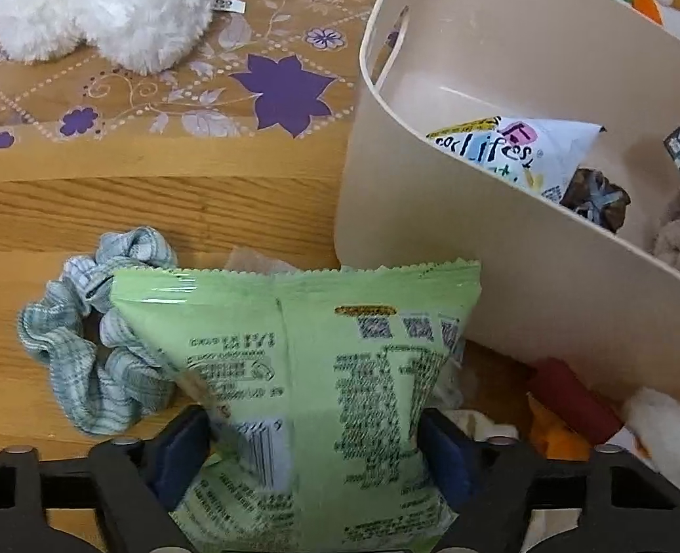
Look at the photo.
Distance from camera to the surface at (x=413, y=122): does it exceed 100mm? yes
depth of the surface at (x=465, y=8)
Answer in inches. 10.2in
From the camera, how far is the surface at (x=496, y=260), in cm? 16.8cm
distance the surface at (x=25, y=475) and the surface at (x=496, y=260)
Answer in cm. 15.2cm
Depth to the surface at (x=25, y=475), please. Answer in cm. 7.3cm
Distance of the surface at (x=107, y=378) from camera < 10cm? no
